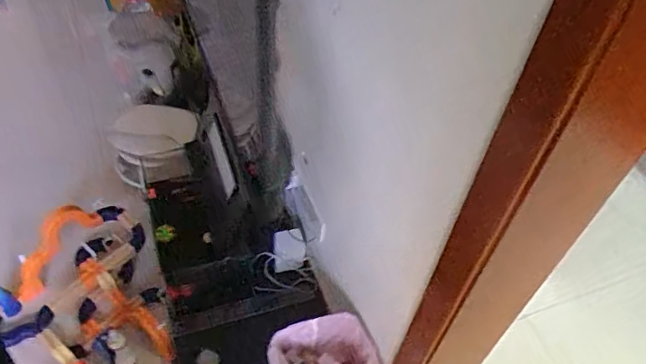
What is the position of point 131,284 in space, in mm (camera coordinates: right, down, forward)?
(-580, 311, 1561)

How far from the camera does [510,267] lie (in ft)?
2.83

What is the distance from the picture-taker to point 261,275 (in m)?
1.56

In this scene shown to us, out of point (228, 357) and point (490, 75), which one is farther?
point (228, 357)

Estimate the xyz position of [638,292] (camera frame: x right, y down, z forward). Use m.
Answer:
(0.977, 0.341, 1.643)

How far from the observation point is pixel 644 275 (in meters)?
1.64

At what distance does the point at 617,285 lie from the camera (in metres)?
1.67

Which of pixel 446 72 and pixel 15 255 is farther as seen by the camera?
pixel 15 255

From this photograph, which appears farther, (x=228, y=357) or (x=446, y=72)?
(x=228, y=357)

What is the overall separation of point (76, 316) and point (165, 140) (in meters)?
0.59

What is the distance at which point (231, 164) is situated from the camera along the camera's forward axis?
5.298 feet

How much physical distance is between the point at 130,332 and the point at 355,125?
2.854 ft

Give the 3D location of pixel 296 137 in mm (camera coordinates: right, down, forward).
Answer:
(-76, -124, 1473)

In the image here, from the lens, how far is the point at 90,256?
1593 mm

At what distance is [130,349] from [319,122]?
32.37 inches

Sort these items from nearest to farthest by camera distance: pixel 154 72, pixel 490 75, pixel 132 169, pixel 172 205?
pixel 490 75
pixel 172 205
pixel 132 169
pixel 154 72

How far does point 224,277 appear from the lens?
1549mm

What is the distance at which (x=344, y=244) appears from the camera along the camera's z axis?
1.59m

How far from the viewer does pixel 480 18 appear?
3.732 feet

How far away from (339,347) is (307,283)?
0.24 metres

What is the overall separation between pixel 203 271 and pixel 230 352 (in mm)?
252

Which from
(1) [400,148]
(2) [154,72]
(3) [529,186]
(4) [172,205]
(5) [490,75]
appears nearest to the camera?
(3) [529,186]

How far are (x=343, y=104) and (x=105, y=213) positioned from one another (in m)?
0.86
